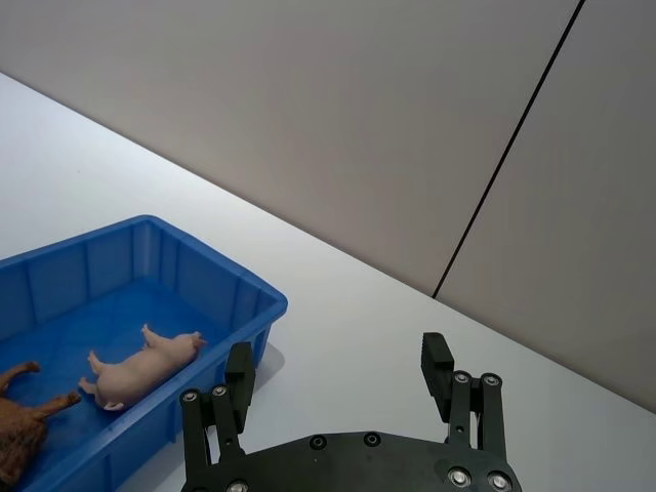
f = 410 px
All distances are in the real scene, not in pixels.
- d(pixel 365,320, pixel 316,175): 21.8 centimetres
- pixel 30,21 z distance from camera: 75.1 centimetres
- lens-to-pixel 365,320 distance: 45.5 centimetres
